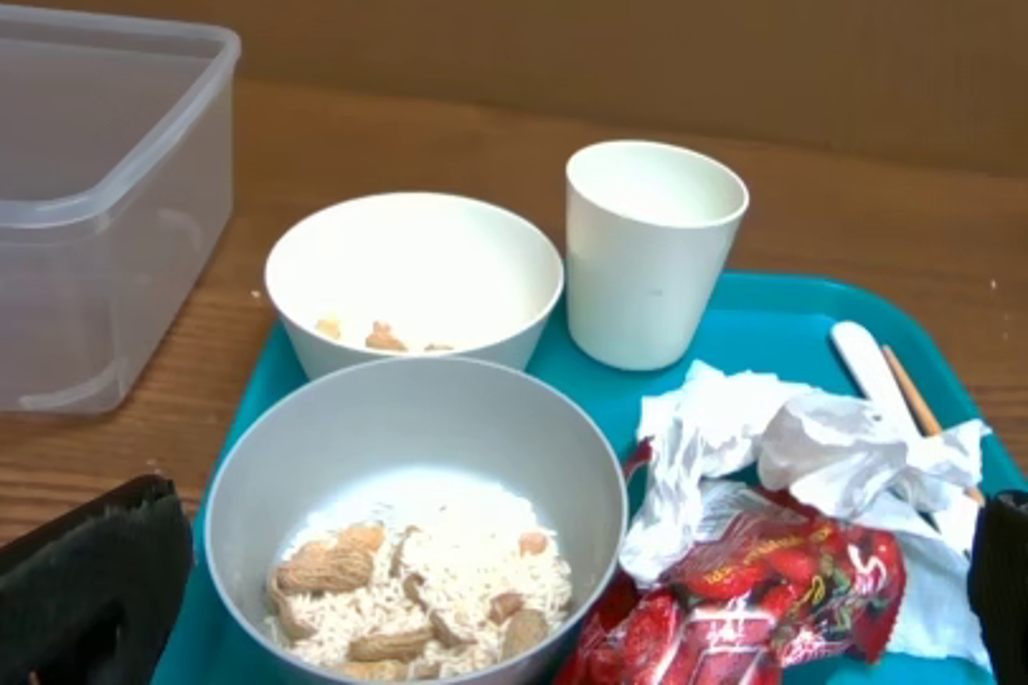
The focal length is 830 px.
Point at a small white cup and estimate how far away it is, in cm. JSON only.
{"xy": [645, 293], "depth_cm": 33.6}
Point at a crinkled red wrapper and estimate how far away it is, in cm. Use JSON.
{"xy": [780, 594], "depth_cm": 21.3}
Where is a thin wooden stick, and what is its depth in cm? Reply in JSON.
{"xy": [904, 381], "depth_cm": 38.0}
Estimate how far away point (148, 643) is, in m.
0.087
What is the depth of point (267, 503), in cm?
25.5
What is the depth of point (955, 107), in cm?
60.8
